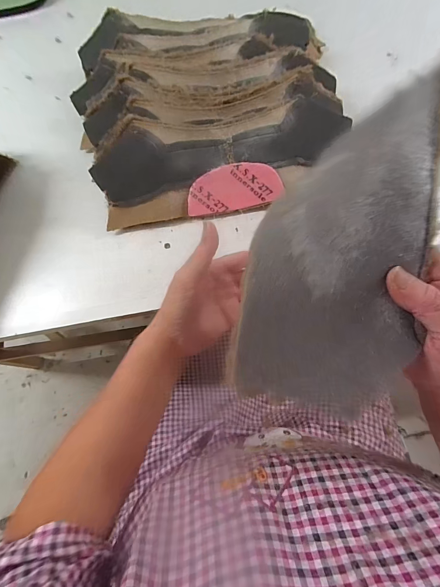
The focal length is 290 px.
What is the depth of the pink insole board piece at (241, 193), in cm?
41.1
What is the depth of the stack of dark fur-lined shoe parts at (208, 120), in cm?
43.8
